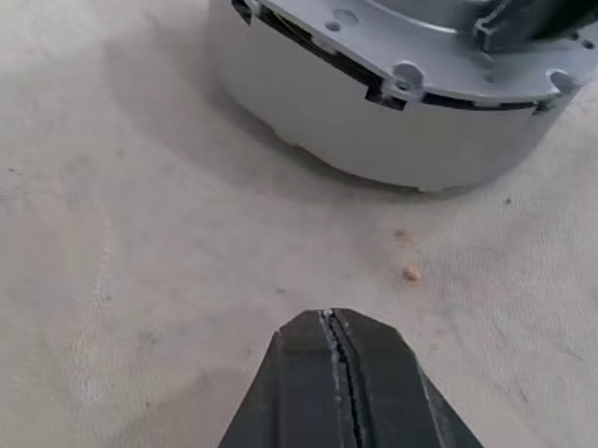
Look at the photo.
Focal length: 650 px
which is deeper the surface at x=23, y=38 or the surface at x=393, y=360 The surface at x=23, y=38.
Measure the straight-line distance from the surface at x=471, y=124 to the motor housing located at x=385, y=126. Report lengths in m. About 0.016 m.
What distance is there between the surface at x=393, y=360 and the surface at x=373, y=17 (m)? About 0.078 m.
